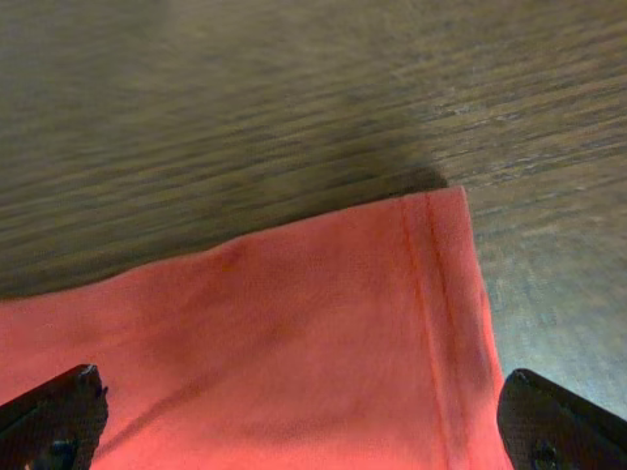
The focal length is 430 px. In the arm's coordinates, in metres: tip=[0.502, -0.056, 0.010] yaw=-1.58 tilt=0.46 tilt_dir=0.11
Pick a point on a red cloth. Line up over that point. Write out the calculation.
Red cloth: pixel (289, 347)
Going straight down, the gripper lands at: (306, 360)
Error right in the image: about -0.005 m
Error up in the image: about 0.003 m
Image right, in the arm's axes = (cos(yaw), sin(yaw)) = (cos(-1.58), sin(-1.58)) = (-0.009, -1.000)
Image up, in the arm's axes = (-sin(yaw), cos(yaw)) = (1.000, -0.009)
Move = error right * image right + error up * image up = -0.005 * (-0.009, -1.000) + 0.003 * (1.000, -0.009) = (0.003, 0.005) m
Goal = tip + move = (0.502, -0.056) + (0.003, 0.005) = (0.505, -0.051) m
Length of the move = sqrt(0.003^2 + 0.005^2) = 0.006 m
Lined up before moving (within 0.02 m)? 0.006 < 0.02, so yes
